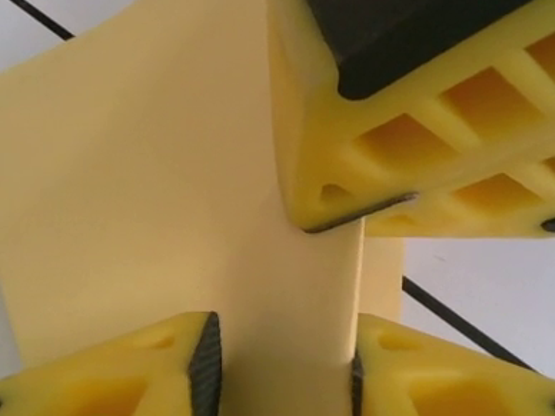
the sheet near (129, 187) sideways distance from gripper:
left 38 millimeters
